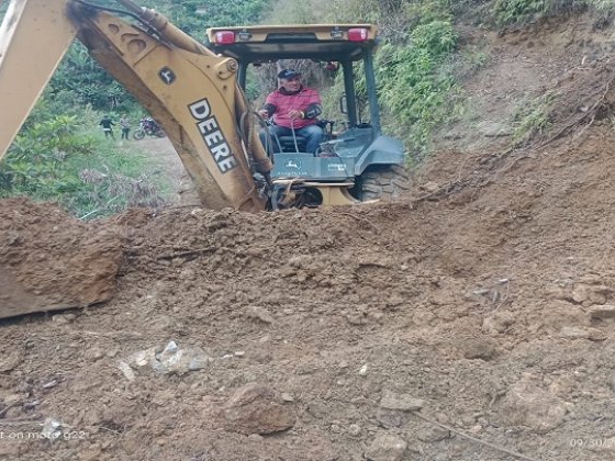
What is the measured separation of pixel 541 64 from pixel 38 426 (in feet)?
21.9

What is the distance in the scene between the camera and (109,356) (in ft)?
11.7

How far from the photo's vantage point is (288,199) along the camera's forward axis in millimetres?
5865

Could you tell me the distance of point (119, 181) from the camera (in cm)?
888

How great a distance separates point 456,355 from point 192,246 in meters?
1.76

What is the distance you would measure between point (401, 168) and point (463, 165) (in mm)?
706

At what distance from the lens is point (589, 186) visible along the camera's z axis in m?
5.16

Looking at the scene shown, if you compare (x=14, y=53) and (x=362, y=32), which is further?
(x=362, y=32)

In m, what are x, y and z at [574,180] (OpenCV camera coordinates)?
(1.95, -0.37, 5.29)

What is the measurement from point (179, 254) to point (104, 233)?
1.56ft

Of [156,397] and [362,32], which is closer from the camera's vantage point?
[156,397]

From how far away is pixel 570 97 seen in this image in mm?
6350

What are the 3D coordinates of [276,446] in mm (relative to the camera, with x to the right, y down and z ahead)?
(-129, 889, 2941)

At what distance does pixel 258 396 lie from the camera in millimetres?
3089

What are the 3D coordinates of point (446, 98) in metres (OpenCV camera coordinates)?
(1.64, -1.56, 8.49)

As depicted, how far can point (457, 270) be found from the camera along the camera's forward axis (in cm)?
488

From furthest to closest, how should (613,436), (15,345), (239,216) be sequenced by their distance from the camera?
(239,216), (15,345), (613,436)

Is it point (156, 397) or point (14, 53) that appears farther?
point (14, 53)

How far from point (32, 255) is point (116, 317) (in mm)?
568

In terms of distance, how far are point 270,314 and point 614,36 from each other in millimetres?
5059

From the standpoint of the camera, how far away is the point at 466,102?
8178 mm

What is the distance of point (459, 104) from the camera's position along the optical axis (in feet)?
26.9

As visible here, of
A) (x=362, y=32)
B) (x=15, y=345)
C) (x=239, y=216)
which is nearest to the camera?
(x=15, y=345)
